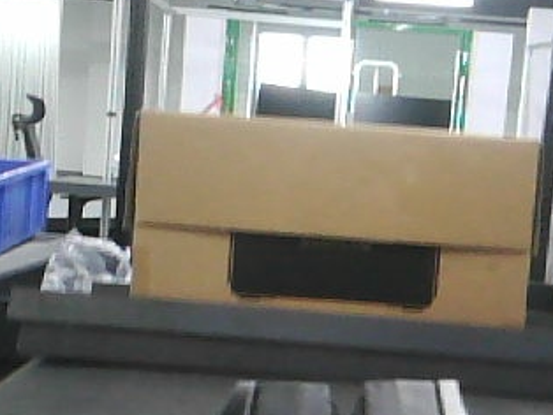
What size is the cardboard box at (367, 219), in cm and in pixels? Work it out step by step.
Physical size ~ 46.0 cm
Endpoints: (135, 200), (530, 233)
Apparent size = sqrt((530 - 135)**2 + (233 - 200)**2) = 396 px
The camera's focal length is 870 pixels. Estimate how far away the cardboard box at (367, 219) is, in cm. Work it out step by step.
Distance from the camera = focal length * physical size / apparent size = 870 * 46.0 / 396 = 101.1 cm
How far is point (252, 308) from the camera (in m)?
0.98
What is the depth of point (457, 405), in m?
0.11
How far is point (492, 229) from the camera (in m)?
0.99
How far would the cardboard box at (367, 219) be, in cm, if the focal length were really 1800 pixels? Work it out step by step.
Distance from the camera = focal length * physical size / apparent size = 1800 * 46.0 / 396 = 209.1 cm
